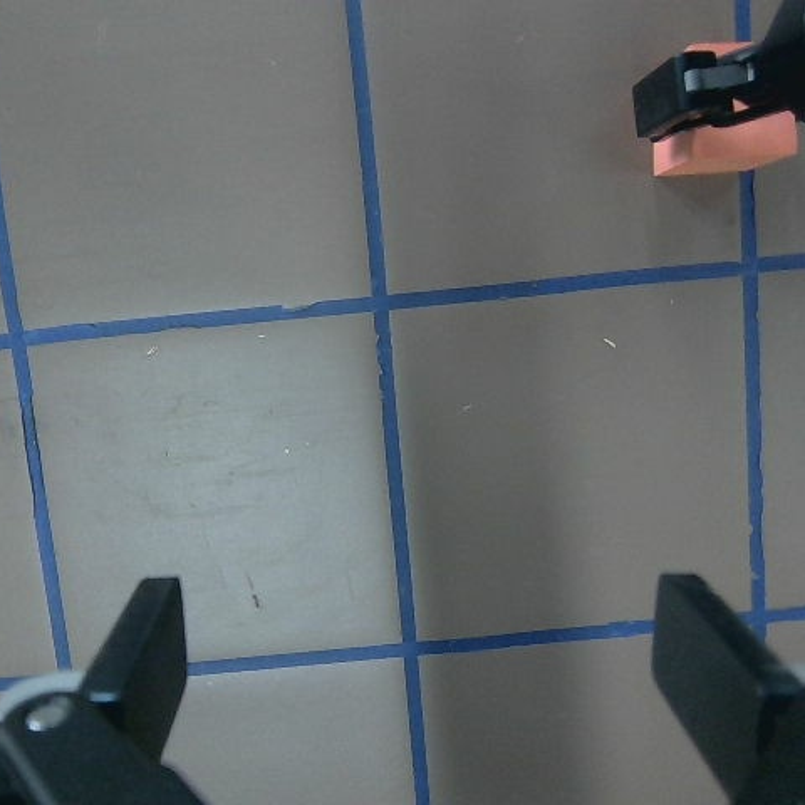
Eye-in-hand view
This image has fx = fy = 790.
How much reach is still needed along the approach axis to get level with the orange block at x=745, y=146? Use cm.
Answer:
31.5 centimeters more.
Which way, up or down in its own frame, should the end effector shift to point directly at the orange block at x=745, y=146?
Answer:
You'd move up.
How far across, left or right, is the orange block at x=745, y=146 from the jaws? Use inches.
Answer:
Looks like 7.7 inches to the right.
